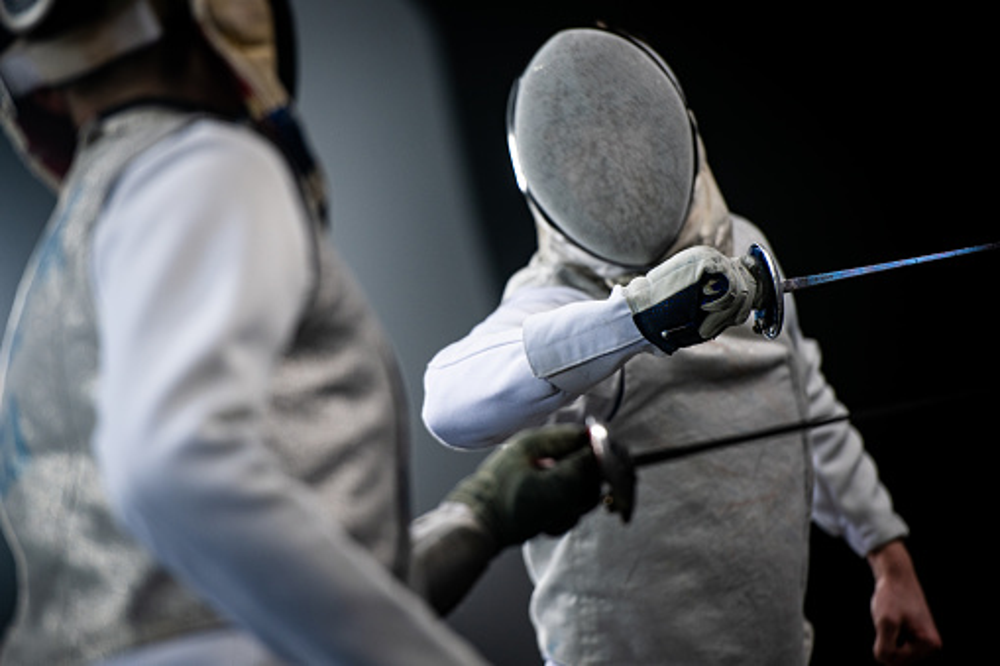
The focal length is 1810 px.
Q1. Set the gripper width for the fencing mask located at (604, 144): how wide is it (meters)? Tell me briefly.
A1. Approximately 0.21 m.

Q2. Find the real distance, not the image one, between the fencing mask located at (604, 144) and the white fencing glove located at (692, 297). In meters, please. Tell me briefly.
A2. Just about 0.28 m.

Q3. If I'm looking through this camera, how far away is the fencing mask located at (604, 144) (meters)? Answer in a sentence.
A3. Its depth is about 2.08 m.

